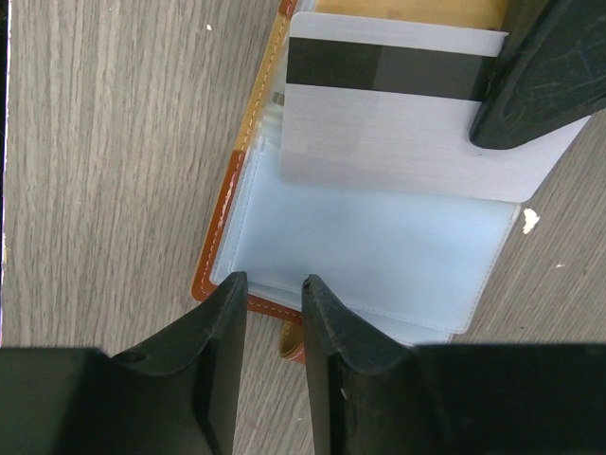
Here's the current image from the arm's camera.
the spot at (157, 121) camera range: 13.3 cm
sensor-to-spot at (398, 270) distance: 15.1 cm
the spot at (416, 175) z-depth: 13.5 cm
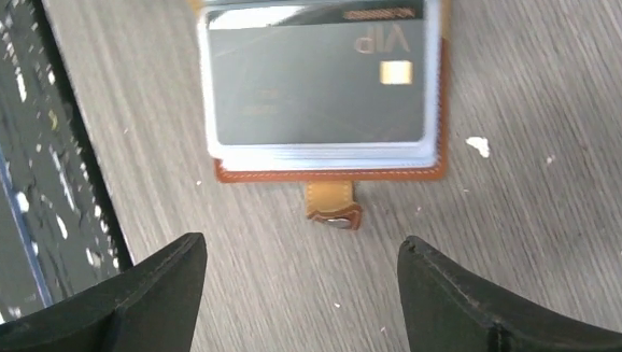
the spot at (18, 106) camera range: 27.7 cm
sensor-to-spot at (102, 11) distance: 25.3 cm
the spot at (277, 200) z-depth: 22.5 cm
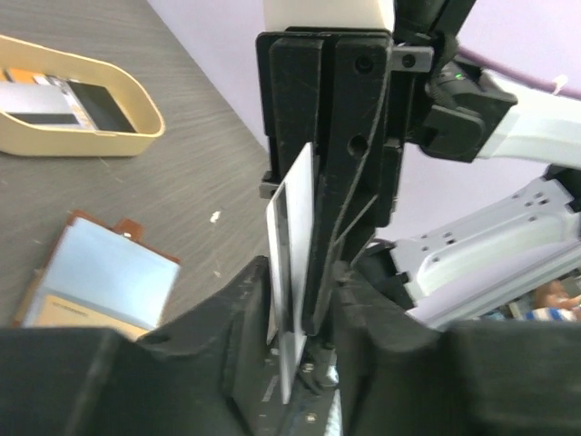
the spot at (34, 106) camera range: 36.1 cm
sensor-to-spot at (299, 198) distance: 14.2 cm
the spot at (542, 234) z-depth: 40.2 cm
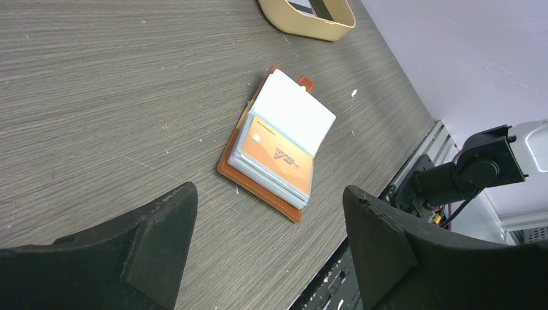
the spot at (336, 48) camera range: 49.6 cm
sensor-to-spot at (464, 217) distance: 55.5 cm
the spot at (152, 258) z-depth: 9.4 cm
